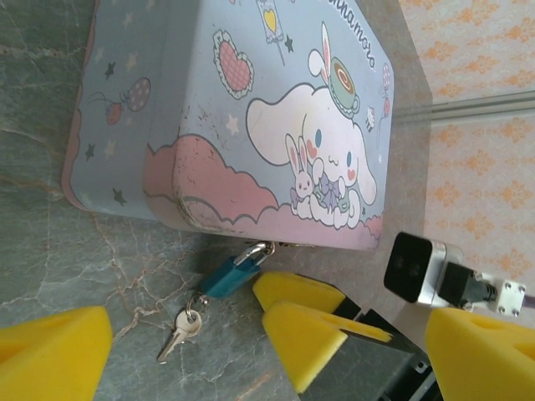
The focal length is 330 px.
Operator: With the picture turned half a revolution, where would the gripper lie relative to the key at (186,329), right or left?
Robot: Left
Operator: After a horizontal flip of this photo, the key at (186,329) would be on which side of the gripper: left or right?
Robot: Right
